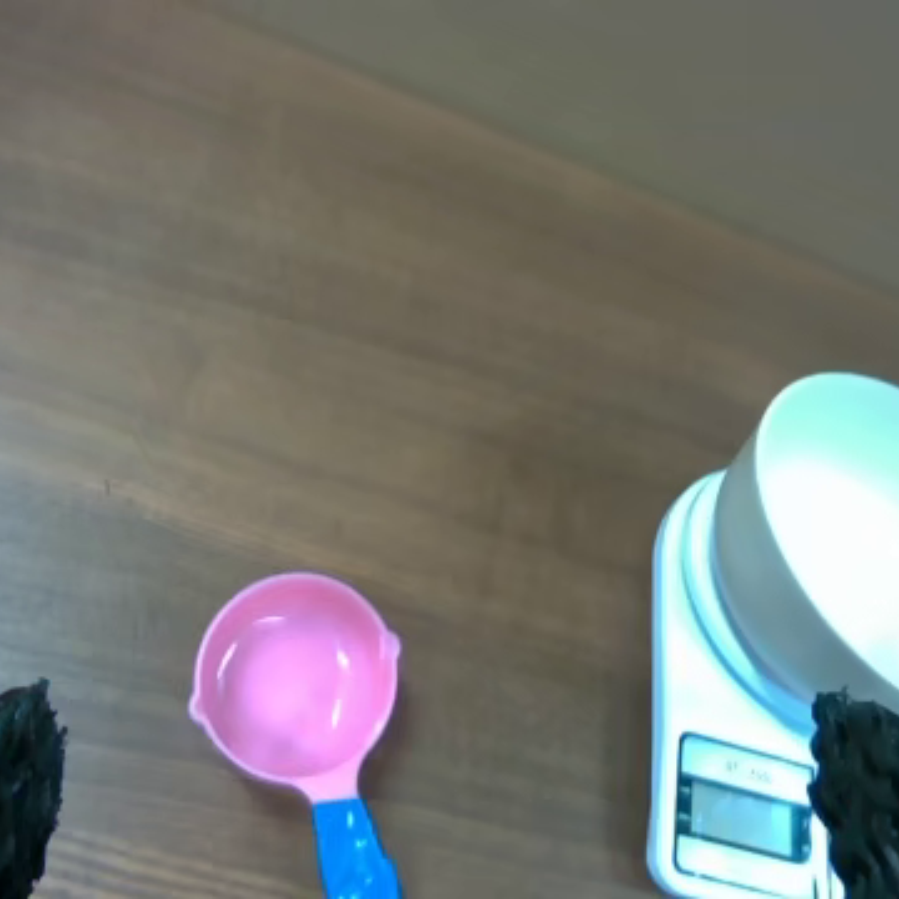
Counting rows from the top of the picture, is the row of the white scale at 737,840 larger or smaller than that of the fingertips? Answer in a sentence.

The row number is larger for the white scale at 737,840.

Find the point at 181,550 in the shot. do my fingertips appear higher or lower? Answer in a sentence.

The fingertips are lower in the shot.

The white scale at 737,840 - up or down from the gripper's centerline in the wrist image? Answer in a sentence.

To aim directly at the white scale, the end effector must shift, in its own camera frame, down.

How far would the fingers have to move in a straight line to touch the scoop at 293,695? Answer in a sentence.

Measured from the fingertips, the scoop at 293,695 is 22.9 cm away.

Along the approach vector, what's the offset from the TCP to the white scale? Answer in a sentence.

The axial distance from the jaws to the white scale is 15.6 cm.

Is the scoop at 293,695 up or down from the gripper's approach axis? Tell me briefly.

You'd move down.

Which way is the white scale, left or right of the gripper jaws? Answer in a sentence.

Compared with the jaws, the white scale is off to the right.

